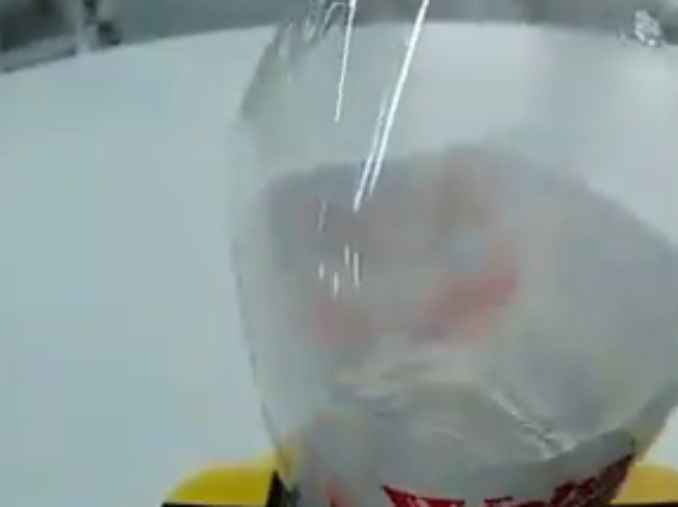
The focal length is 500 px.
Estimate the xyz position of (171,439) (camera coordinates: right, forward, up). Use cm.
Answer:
(-6.1, 16.5, -6.5)

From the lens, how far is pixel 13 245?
26.8 cm

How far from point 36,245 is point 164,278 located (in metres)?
0.104

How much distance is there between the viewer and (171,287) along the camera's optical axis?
0.236 meters

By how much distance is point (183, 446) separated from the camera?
163mm

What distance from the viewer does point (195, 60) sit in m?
0.628

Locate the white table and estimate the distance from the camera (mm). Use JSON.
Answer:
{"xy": [15, 377], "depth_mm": 184}

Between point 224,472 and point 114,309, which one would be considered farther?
point 114,309

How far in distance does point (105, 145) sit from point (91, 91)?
8.28 inches

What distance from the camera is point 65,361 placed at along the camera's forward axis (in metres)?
0.194

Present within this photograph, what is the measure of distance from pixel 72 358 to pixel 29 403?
3.0 centimetres

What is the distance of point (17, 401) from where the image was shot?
0.569 ft

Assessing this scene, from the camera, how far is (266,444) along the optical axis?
0.542ft

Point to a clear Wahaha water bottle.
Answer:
(489,259)

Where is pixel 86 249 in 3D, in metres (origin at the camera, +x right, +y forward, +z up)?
(-0.146, 0.263, 0.002)

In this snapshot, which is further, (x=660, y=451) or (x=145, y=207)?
(x=145, y=207)

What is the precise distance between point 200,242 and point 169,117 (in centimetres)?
22.3

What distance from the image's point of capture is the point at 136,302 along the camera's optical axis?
226 millimetres
